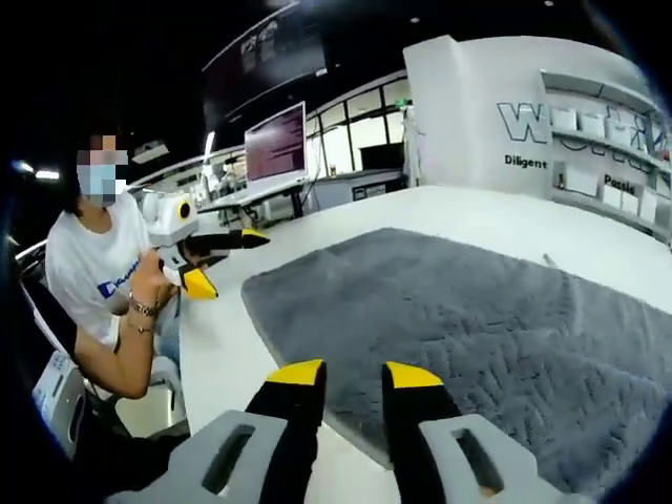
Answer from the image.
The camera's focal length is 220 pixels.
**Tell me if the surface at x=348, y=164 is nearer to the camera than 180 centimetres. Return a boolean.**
false

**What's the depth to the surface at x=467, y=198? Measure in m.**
around 0.726 metres

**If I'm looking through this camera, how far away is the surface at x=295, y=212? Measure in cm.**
around 80.9 centimetres

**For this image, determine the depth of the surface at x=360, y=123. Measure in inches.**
around 147.6 inches

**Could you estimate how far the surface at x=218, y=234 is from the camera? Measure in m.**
around 0.304 metres

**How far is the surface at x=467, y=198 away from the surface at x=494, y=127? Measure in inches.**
around 79.9 inches

